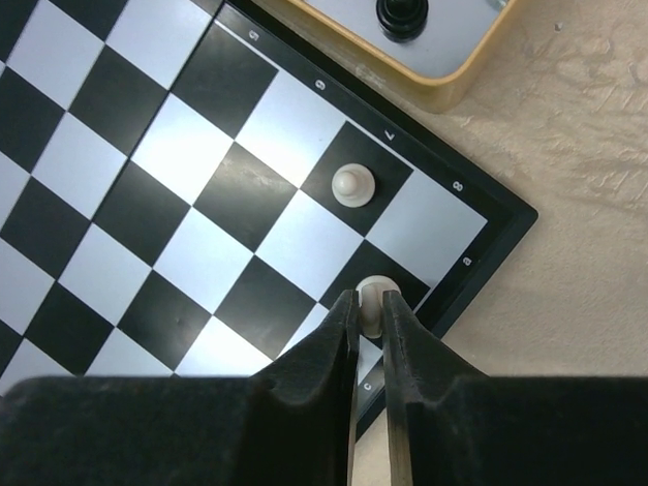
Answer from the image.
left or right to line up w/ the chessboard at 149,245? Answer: left
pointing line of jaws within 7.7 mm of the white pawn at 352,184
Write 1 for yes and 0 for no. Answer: 0
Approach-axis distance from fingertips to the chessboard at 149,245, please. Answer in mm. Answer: 35 mm
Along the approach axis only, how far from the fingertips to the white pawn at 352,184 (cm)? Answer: 3.7 cm
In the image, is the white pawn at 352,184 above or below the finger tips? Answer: above
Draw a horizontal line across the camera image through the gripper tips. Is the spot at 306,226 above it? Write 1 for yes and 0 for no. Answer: 1
